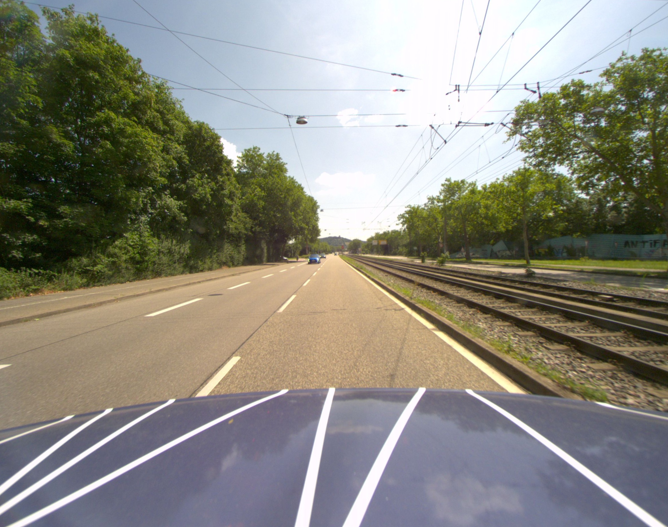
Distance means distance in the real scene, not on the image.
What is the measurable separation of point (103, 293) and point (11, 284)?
274 centimetres

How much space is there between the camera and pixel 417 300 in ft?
27.4

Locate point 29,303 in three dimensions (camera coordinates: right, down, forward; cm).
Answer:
(-1110, 144, 968)

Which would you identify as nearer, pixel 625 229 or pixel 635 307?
pixel 635 307

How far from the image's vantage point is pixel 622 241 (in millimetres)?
41908

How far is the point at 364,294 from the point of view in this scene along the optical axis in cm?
1048

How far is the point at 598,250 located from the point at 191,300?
197 ft

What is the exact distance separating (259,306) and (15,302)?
9560 mm

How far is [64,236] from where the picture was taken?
12.7 m

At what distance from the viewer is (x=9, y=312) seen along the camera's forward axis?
328 inches

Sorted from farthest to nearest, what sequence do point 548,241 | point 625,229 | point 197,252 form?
point 548,241 > point 625,229 > point 197,252

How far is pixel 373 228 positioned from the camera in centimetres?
4923

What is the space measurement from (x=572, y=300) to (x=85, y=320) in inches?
585

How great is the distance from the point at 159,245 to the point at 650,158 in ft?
112

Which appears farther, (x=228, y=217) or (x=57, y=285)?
(x=228, y=217)

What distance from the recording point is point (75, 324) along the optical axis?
23.8ft

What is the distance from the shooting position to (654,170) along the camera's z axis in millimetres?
15576

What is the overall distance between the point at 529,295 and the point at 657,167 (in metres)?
15.1

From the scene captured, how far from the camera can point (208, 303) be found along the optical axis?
9630 millimetres

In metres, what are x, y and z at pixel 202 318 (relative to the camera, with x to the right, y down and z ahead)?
(-3.65, 1.51, 7.41)

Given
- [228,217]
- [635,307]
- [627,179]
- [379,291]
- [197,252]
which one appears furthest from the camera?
[228,217]

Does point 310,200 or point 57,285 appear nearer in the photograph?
point 57,285

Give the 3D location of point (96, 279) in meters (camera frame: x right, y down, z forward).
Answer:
(-11.94, 0.78, 13.35)
